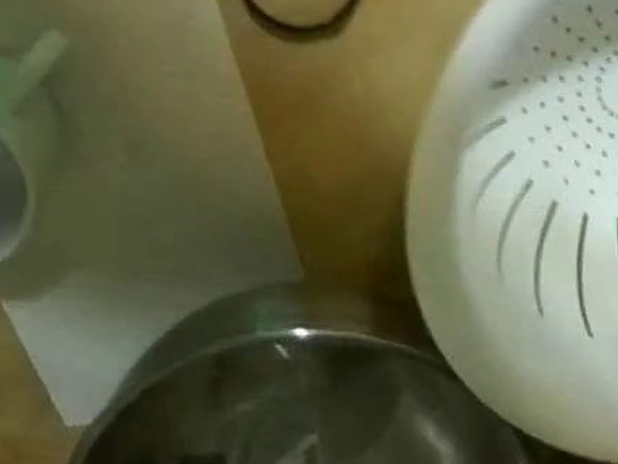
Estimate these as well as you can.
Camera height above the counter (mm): 527
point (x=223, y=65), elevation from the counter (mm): 0
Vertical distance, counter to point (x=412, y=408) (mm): 28
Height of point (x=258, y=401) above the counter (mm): 30
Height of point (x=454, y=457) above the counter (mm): 51
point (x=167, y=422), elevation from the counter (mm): 64
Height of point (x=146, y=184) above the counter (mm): 0
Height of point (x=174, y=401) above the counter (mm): 57
